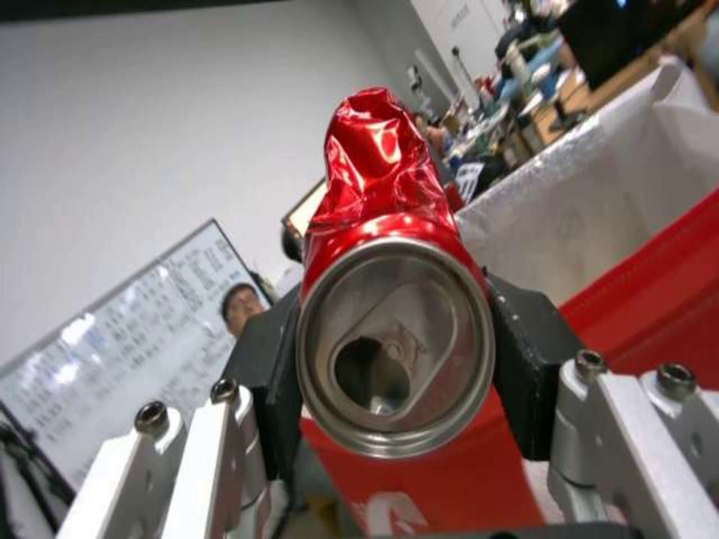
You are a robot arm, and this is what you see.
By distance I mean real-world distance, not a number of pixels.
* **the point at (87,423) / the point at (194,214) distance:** 1.2 m
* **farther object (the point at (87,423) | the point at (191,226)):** the point at (191,226)
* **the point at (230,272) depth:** 2.6 m
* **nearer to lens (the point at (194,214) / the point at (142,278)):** the point at (142,278)
